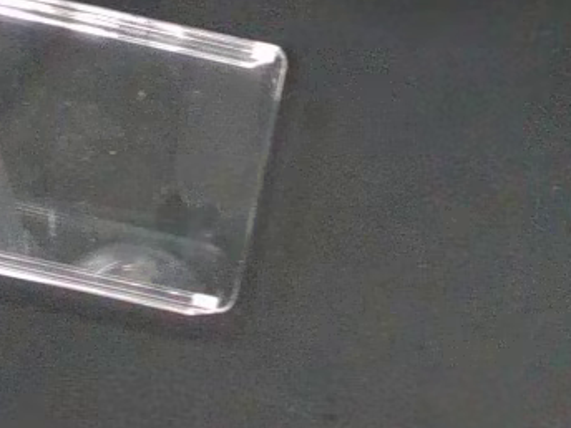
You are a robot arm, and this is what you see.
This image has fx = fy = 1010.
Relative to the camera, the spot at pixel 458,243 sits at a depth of 0.334 metres.
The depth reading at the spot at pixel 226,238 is 0.321 metres.
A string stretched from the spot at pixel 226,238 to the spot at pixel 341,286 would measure 0.039 metres.
